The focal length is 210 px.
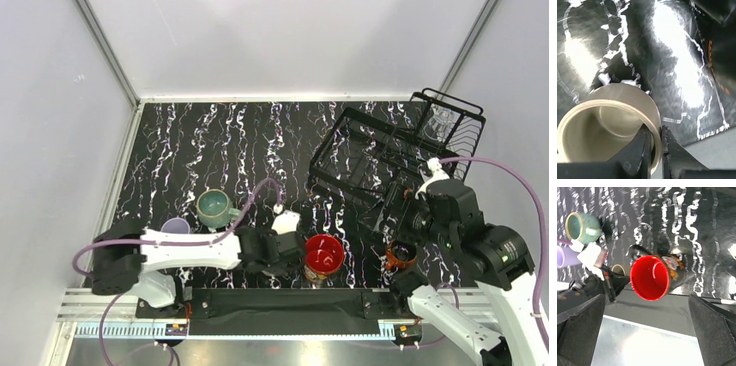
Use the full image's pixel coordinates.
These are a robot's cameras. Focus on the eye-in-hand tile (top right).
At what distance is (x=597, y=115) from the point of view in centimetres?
17.6

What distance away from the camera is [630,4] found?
0.523 feet

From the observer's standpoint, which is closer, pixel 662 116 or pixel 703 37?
pixel 703 37

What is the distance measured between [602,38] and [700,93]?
9.3 centimetres

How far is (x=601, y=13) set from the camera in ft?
0.53

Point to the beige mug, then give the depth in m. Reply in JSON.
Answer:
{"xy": [595, 127], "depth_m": 0.174}

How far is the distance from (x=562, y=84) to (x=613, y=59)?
0.05 meters

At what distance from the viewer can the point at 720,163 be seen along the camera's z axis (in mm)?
206

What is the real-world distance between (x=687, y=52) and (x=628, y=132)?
0.08 m

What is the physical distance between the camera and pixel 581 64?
17.2 cm

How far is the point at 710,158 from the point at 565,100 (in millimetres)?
148

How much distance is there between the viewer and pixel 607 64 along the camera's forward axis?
0.17 m

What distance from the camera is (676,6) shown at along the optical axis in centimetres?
16.1

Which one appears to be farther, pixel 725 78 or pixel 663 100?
pixel 663 100

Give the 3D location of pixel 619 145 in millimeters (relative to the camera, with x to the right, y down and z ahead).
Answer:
(-23, 48, 177)

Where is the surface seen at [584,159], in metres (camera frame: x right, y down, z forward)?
(-0.046, 0.052, 0.153)

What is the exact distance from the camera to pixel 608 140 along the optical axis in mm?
177

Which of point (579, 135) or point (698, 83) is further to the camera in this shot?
point (698, 83)
